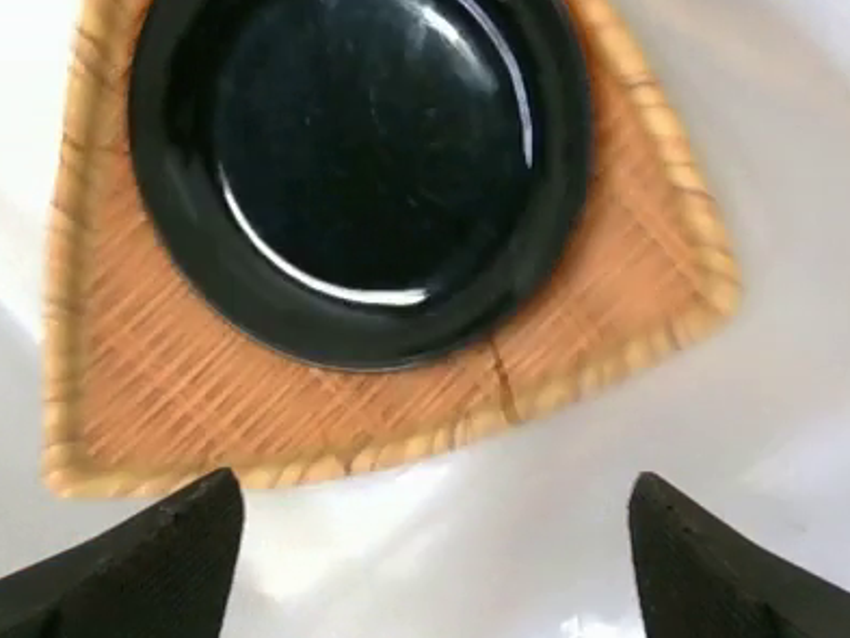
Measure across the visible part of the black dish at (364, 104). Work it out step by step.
Actual span ≈ 14.5 cm
Edges: (130, 120), (589, 120)
Span in pixels = 589 - 130 = 459 px
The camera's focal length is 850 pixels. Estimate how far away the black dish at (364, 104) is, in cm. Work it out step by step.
Distance = focal length * actual span / span in pixels = 850 * 14.5 / 459 = 26.9 cm
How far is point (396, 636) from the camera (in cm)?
35.1
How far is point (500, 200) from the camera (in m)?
0.259
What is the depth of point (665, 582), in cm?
12.2
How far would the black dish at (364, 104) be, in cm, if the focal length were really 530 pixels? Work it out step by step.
Distance = focal length * actual span / span in pixels = 530 * 14.5 / 459 = 16.7 cm
